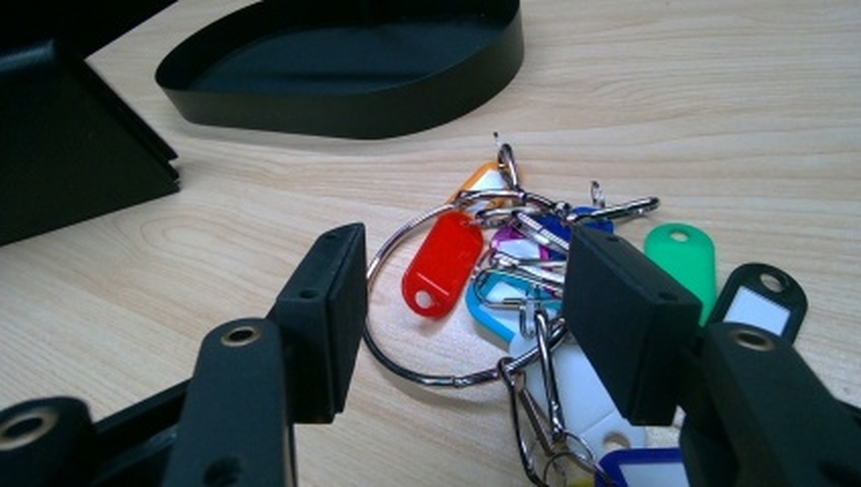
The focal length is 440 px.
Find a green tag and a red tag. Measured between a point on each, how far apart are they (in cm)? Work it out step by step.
Green tag: pixel (679, 248), depth ≈ 15.4 cm
Red tag: pixel (447, 256), depth ≈ 16.8 cm
Gap in the image plane ≈ 8.1 cm
Depth gap = 16.8 - 15.4 = 1.4 cm
Distance = √(gap in the image plane² + depth gap²) = √(8.1² + 1.4²) = 8.2 cm
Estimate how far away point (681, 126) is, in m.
0.200
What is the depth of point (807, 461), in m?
0.047
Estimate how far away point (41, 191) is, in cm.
26.0
